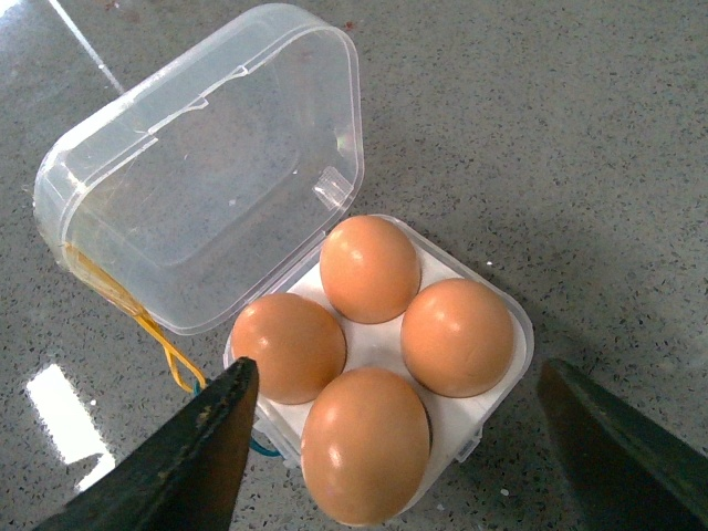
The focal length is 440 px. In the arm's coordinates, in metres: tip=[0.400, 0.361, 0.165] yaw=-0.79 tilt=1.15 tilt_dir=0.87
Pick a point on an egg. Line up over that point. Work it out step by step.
Egg: at (365, 450)
Going straight down, the gripper lands at: (405, 421)
Offset right in the picture ≈ -0.011 m
Offset up in the picture ≈ -0.009 m
Picture right, in the arm's axes = (cos(yaw), sin(yaw)) = (cos(-0.79), sin(-0.79)) = (0.704, -0.710)
Picture up, in the arm's axes = (-sin(yaw), cos(yaw)) = (0.710, 0.704)
Move = offset right * picture right + offset up * picture up = -0.011 * (0.704, -0.710) + (-0.009) * (0.710, 0.704) = (-0.014, 0.001) m
Target = tip + move = (0.400, 0.361) + (-0.014, 0.001) = (0.386, 0.362) m
Distance to move = sqrt((-0.014)^2 + 0.001^2) = 0.014 m
Already lined up (within 0.02 m)? 0.014 < 0.02, so yes
